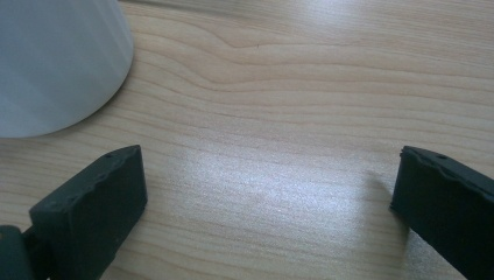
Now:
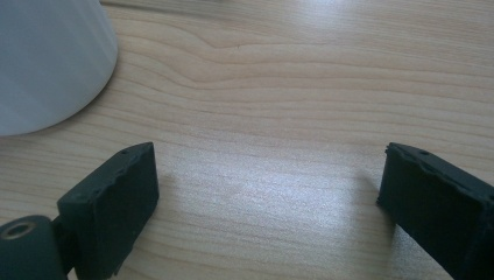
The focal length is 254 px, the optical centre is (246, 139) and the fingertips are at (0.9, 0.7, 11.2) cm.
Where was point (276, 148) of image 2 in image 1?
[300, 155]
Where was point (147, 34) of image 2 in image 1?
[163, 32]
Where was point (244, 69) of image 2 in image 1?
[264, 70]
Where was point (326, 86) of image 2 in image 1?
[351, 90]
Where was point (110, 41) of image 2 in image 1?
[127, 39]
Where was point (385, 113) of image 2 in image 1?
[412, 120]
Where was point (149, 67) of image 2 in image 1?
[166, 66]
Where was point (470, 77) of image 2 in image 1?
out of view
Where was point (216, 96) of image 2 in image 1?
[236, 98]
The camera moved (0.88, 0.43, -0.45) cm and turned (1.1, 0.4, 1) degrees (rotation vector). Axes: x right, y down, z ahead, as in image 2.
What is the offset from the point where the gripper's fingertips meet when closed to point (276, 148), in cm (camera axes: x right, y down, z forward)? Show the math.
Match in image 1: (300, 155)
Lens distortion: small
Without the rotation = (300, 155) rotated by (-1.1, -0.4, -1) degrees = (299, 159)
Disparity in x = 299 - 276 = 23 px
Pixels from centre = 299 - 246 = 53 px
Depth = (focal length * move right - pixels from centre * move ahead) / disparity = (254 * 0.88 - 53 * (-0.45)) / 23 = (223.52 - (-23.85)) / 23 = 247.37 / 23 = 10.8 cm
Right of the camera = (x - centre x) * depth / focal length = (276 - 246) * 10.8 / 254 = 1.3 cm
Down from the camera = (y - centre y) * depth / focal length = (148 - 139) * 10.8 / 254 = 0.4 cm
From the fingertips = (right, down, depth) - fingertips = (1.3, 0.4, 10.8) - (0.9, 0.7, 11.2) = (0.4, -0.3, -0.4) cm
Would the fingertips close on that exact spot? yes
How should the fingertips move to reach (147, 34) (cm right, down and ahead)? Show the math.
Match in image 1: (163, 32)
Lens distortion: small
Without the rotation = (163, 32) rotated by (-1.1, -0.4, -1) degrees = (160, 39)
Disparity in x = 160 - 147 = 13 px
Pixels from centre = 160 - 246 = -86 px
Depth = (focal length * move right - pixels from centre * move ahead) / disparity = (254 * 0.88 - (-86) * (-0.45)) / 13 = (223.52 - 38.7) / 13 = 184.82 / 13 = 14.2 cm
Right of the camera = (x - centre x) * depth / focal length = (147 - 246) * 14.2 / 254 = -5.5 cm
Down from the camera = (y - centre y) * depth / focal length = (34 - 139) * 14.2 / 254 = -5.9 cm
From the fingertips = (right, down, depth) - fingertips = (-5.5, -5.9, 14.2) - (0.9, 0.7, 11.2) = (-6.4, -6.6, 3.0) cm
Would the fingertips close on that exact spot? no
